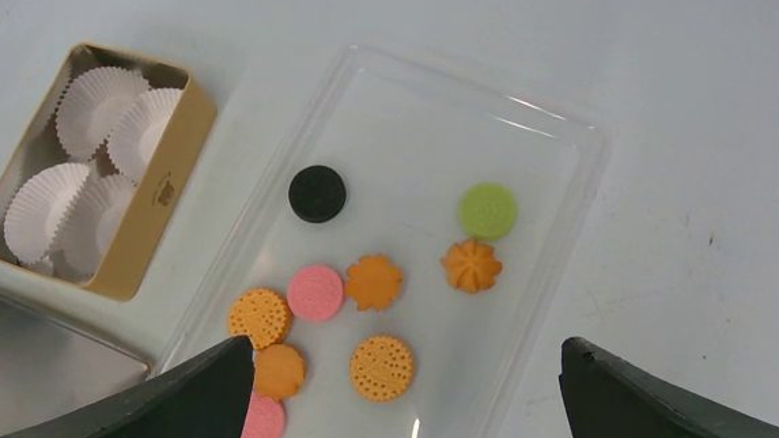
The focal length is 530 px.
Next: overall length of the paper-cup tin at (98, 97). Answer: 8 cm.
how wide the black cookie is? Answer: Just about 4 cm.
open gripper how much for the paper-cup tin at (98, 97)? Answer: Best guess: 5 cm.
